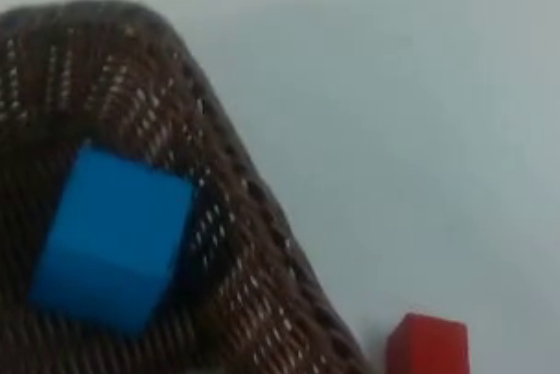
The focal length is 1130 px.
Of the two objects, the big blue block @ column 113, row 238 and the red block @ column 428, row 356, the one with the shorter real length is the red block.
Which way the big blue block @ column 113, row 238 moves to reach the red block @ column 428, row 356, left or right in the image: right.
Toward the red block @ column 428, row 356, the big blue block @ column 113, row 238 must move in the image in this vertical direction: down.
